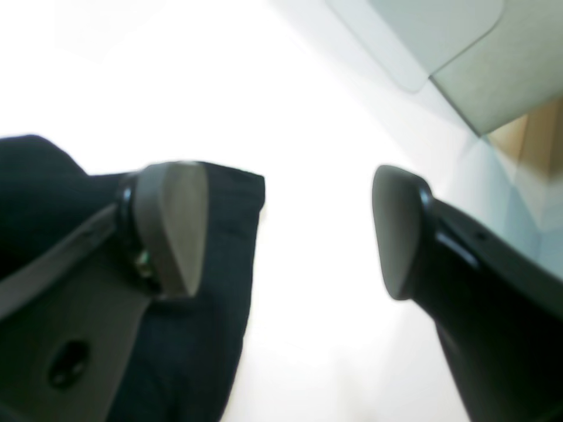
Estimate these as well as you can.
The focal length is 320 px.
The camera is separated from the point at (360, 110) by thirty-one centimetres.
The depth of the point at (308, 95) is twenty-eight centimetres.
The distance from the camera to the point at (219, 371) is nineteen centimetres.
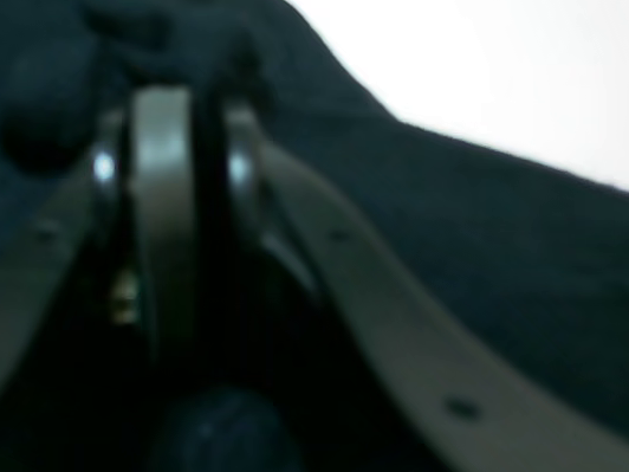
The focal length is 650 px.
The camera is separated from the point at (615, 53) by sixteen centimetres.
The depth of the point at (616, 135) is fifteen centimetres.
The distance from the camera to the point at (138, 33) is thirteen centimetres.
